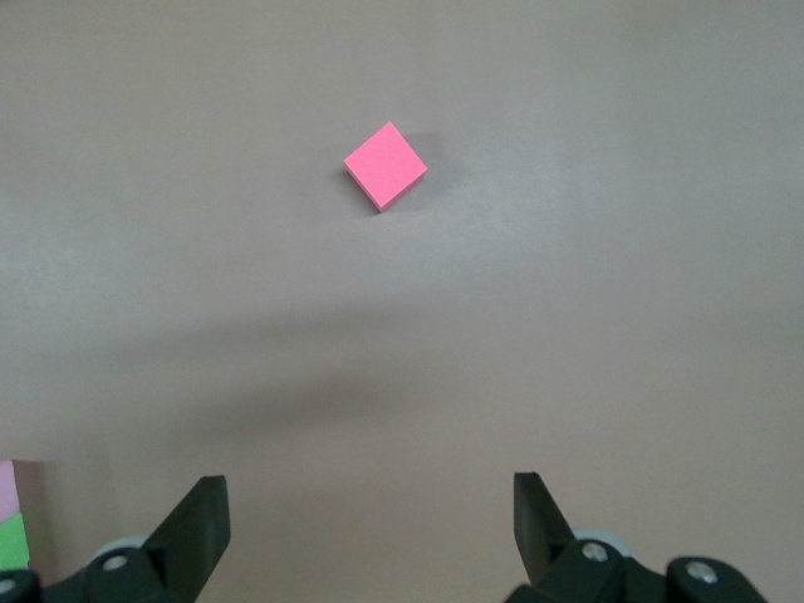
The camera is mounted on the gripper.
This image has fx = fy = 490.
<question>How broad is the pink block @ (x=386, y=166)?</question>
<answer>About 0.061 m.</answer>
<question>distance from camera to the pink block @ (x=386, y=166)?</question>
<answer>Estimated at 0.477 m.</answer>
